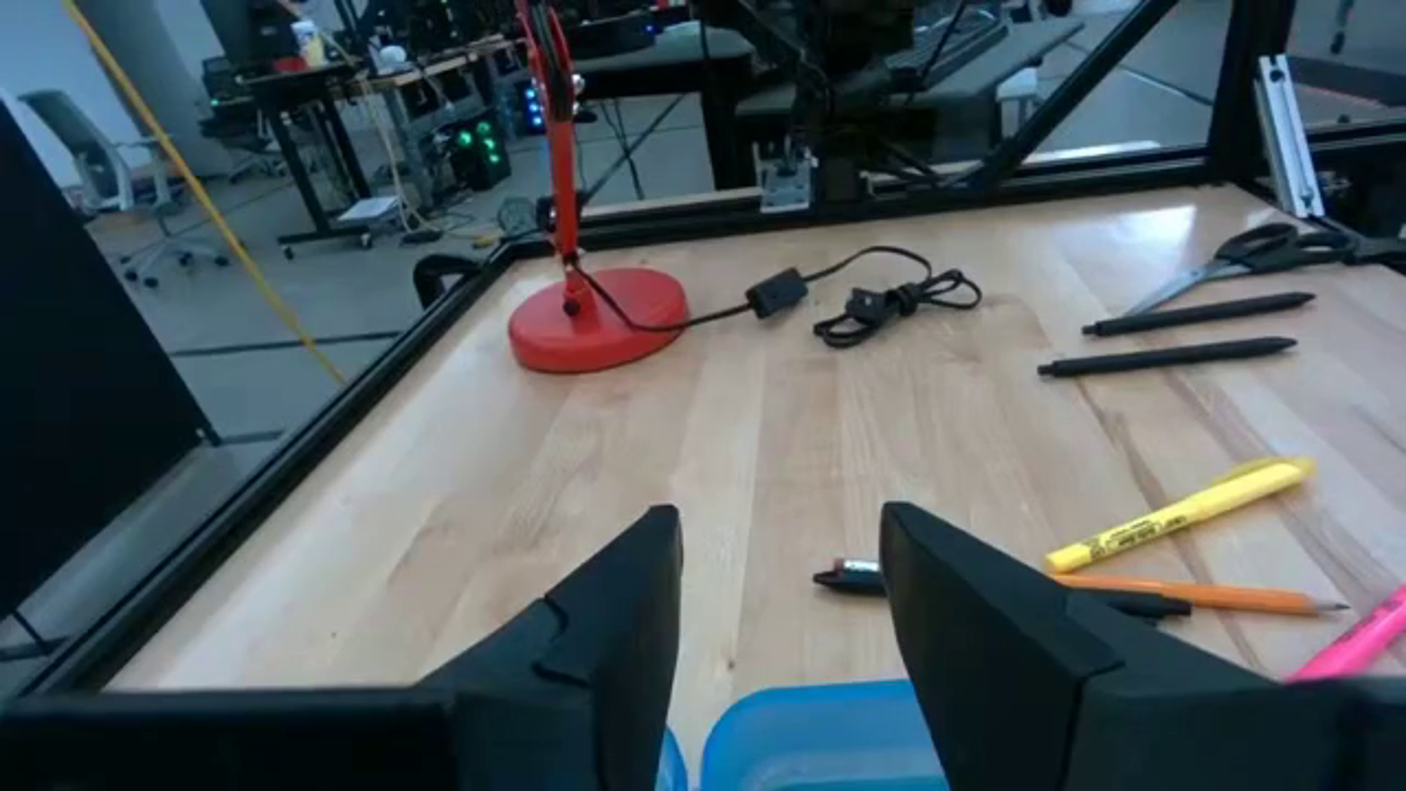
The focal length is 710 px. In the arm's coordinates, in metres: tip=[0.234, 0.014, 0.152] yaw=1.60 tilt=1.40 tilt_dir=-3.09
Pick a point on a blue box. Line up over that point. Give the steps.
Blue box: at (813, 737)
Going straight down, the gripper lands: below the picture
Gap right in the picture ≈ 0.005 m
Gap up in the picture ≈ 0.072 m
Picture right, in the arm's axes = (cos(yaw), sin(yaw)) = (cos(1.60), sin(1.60)) = (-0.029, 1.000)
Picture up, in the arm's axes = (-sin(yaw), cos(yaw)) = (-1.000, -0.029)
Move = gap right × picture right + gap up × picture up = 0.005 × (-0.029, 1.000) + 0.072 × (-1.000, -0.029) = (-0.072, 0.003) m
New position = tip + move = (0.234, 0.014) + (-0.072, 0.003) = (0.162, 0.017) m
Distance to move = √((-0.072)² + 0.003²) = 0.072 m
Lined up before moving (within 0.02 m)? 0.072 ≥ 0.02, so no
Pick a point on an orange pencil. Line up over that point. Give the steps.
Orange pencil: at (1209, 594)
Going straight down, the gripper lands: below the picture
Gap right in the picture ≈ 0.170 m
Gap up in the picture ≈ 0.122 m
Picture right, in the arm's axes = (cos(yaw), sin(yaw)) = (cos(1.60), sin(1.60)) = (-0.029, 1.000)
Picture up, in the arm's axes = (-sin(yaw), cos(yaw)) = (-1.000, -0.029)
Move = gap right × picture right + gap up × picture up = 0.170 × (-0.029, 1.000) + 0.122 × (-1.000, -0.029) = (-0.127, 0.166) m
New position = tip + move = (0.234, 0.014) + (-0.127, 0.166) = (0.107, 0.180) m
Distance to move = √((-0.127)² + 0.166²) = 0.209 m
Lined up before moving (within 0.02 m)? 0.209 ≥ 0.02, so no
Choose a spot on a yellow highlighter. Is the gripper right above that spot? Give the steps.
Yellow highlighter: at (1189, 510)
Going straight down, the gripper lands: below the picture
Gap right in the picture ≈ 0.184 m
Gap up in the picture ≈ 0.164 m
Picture right, in the arm's axes = (cos(yaw), sin(yaw)) = (cos(1.60), sin(1.60)) = (-0.029, 1.000)
Picture up, in the arm's axes = (-sin(yaw), cos(yaw)) = (-1.000, -0.029)
Move = gap right × picture right + gap up × picture up = 0.184 × (-0.029, 1.000) + 0.164 × (-1.000, -0.029) = (-0.169, 0.179) m
New position = tip + move = (0.234, 0.014) + (-0.169, 0.179) = (0.065, 0.193) m
Distance to move = √((-0.169)² + 0.179²) = 0.246 m
Lined up (within 0.02 m)? 0.246 ≥ 0.02, so no
